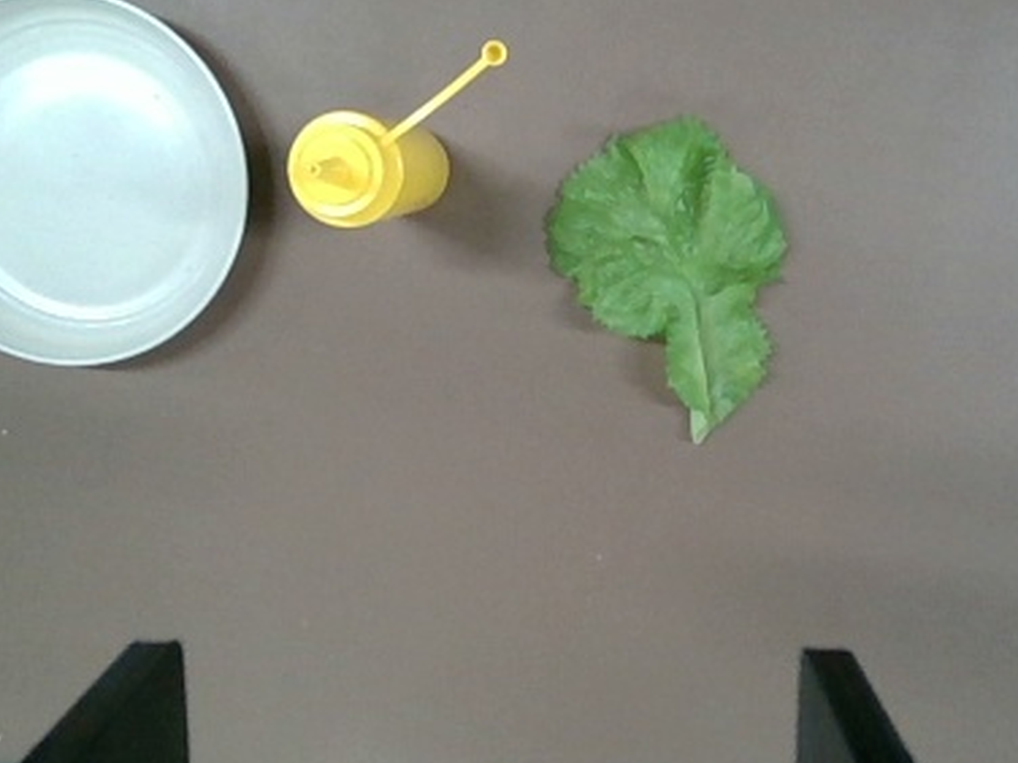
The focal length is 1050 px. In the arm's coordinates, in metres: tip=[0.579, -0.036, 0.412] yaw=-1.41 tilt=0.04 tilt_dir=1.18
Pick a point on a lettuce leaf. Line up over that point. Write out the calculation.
Lettuce leaf: pixel (672, 247)
Going straight down, the gripper lands at: (568, 328)
Gap right in the picture ≈ 0.056 m
Gap up in the picture ≈ 0.045 m
Picture right, in the arm's axes = (cos(yaw), sin(yaw)) = (cos(-1.41), sin(-1.41)) = (0.160, -0.987)
Picture up, in the arm's axes = (-sin(yaw), cos(yaw)) = (0.987, 0.160)
Move = gap right · picture right + gap up · picture up = 0.056 · (0.160, -0.987) + 0.045 · (0.987, 0.160) = (0.053, -0.048) m
Goal = tip + move = (0.579, -0.036) + (0.053, -0.048) = (0.632, -0.084) m
Length of the move = √(0.053² + (-0.048)²) = 0.072 m
Lined up before moving (within 0.02 m)? 0.072 ≥ 0.02, so no
